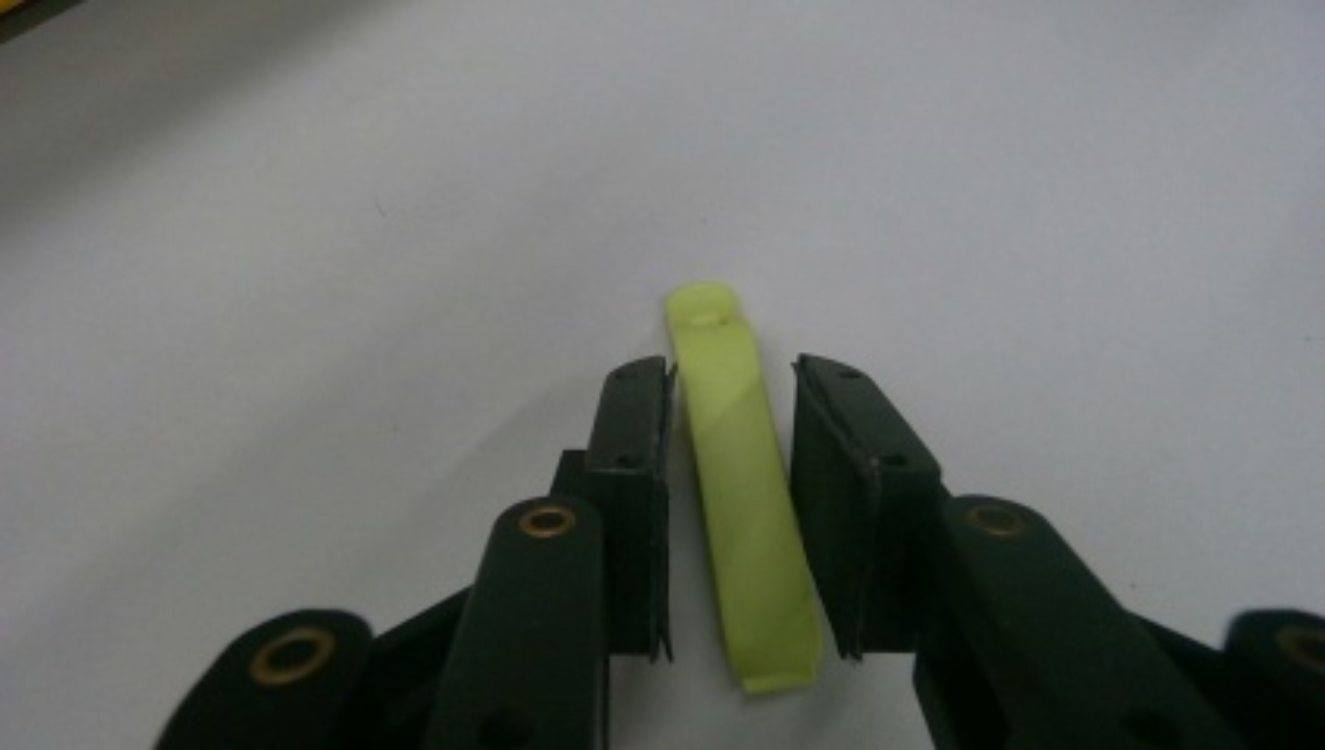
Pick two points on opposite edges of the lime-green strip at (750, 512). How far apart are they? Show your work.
Physical size ≈ 6.5 cm
Edges: (710, 285), (782, 688)
Apparent size = √((782 − 710)² + (688 − 285)²) = 409 px
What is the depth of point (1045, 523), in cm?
6.8
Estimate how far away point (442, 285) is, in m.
0.12
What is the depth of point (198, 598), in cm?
10.0
